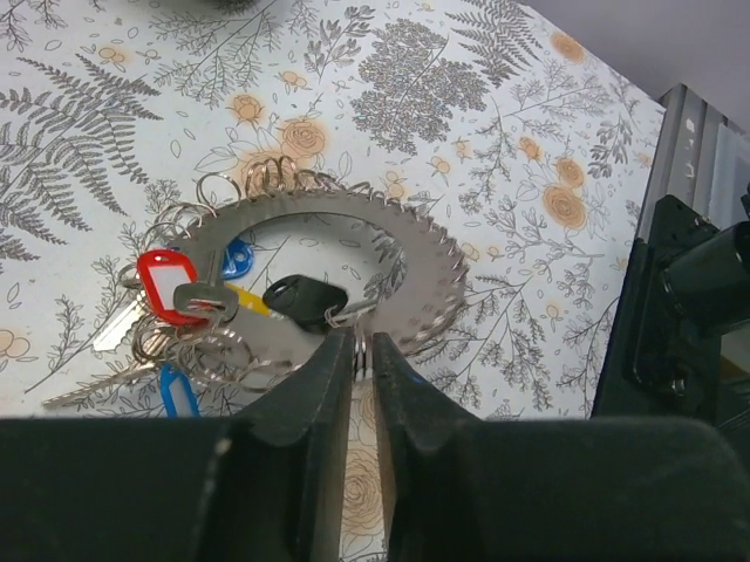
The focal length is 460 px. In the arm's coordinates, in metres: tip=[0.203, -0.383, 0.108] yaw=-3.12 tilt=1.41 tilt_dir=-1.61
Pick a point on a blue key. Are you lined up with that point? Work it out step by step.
Blue key: at (181, 403)
Going straight down, the gripper lands at: (299, 406)
Error right in the picture ≈ -0.053 m
Error up in the picture ≈ -0.009 m
Picture right, in the arm's axes = (cos(yaw), sin(yaw)) = (cos(-3.12), sin(-3.12)) = (-1.000, -0.022)
Picture up, in the arm's axes = (-sin(yaw), cos(yaw)) = (0.022, -1.000)
Move = error right × picture right + error up × picture up = -0.053 × (-1.000, -0.022) + (-0.009) × (0.022, -1.000) = (0.053, 0.010) m
Goal = tip + move = (0.203, -0.383) + (0.053, 0.010) = (0.256, -0.373) m
Distance to move = √(0.053² + 0.010²) = 0.054 m
Lined up (within 0.02 m)? 0.054 ≥ 0.02, so no
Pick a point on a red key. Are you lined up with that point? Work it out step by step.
Red key: at (165, 269)
Going straight down, the gripper lands at: (299, 406)
Error right in the picture ≈ -0.068 m
Error up in the picture ≈ 0.038 m
Picture right, in the arm's axes = (cos(yaw), sin(yaw)) = (cos(-3.12), sin(-3.12)) = (-1.000, -0.022)
Picture up, in the arm's axes = (-sin(yaw), cos(yaw)) = (0.022, -1.000)
Move = error right × picture right + error up × picture up = -0.068 × (-1.000, -0.022) + 0.038 × (0.022, -1.000) = (0.069, -0.037) m
Goal = tip + move = (0.203, -0.383) + (0.069, -0.037) = (0.272, -0.420) m
Distance to move = √(0.069² + (-0.037)²) = 0.078 m
Lined up (within 0.02 m)? 0.078 ≥ 0.02, so no
